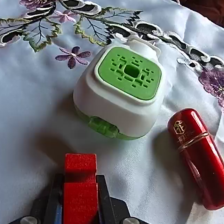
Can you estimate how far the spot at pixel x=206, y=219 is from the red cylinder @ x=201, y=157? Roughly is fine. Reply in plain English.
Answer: Around 5 cm.
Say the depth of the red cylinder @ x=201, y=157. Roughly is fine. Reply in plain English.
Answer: Maybe 13 cm.
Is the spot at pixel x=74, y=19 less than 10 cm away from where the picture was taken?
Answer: nope
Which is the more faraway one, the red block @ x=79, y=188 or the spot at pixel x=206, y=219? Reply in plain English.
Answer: It would be the spot at pixel x=206, y=219.
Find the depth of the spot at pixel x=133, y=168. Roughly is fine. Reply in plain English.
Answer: 14 cm from the camera.
